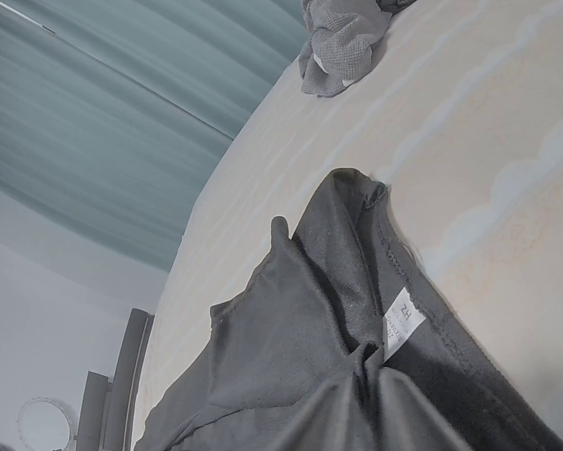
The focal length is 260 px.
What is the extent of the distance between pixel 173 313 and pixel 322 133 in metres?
0.586

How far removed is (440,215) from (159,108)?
72.42 inches

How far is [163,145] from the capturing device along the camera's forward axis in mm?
1739

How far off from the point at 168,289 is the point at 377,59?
3.120 feet

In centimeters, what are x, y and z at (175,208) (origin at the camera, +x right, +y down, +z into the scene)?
(-84.3, -13.8, 210.5)

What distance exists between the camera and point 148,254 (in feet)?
8.099

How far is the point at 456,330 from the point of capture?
7.6cm

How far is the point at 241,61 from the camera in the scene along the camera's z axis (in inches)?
54.01

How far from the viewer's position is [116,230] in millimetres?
2244

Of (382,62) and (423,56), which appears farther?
(382,62)

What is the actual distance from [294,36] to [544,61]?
1497 mm

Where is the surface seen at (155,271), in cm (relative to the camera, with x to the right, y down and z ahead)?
(-126.8, 43.6, 259.5)

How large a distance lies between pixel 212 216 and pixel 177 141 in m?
1.248

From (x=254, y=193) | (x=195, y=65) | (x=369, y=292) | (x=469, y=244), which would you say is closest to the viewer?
(x=469, y=244)

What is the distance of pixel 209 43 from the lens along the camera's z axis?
131.1cm

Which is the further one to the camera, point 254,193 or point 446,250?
point 254,193

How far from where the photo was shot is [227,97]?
59.76 inches

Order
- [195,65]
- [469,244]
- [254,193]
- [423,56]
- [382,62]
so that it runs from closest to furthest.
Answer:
[469,244] < [423,56] < [382,62] < [254,193] < [195,65]

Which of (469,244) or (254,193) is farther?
(254,193)

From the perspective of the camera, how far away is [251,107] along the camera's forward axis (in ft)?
5.078

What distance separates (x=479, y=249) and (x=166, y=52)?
69.38 inches

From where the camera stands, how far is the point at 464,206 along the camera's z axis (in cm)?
9.4

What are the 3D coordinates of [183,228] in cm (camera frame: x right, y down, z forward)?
(-83.2, 2.0, 224.8)
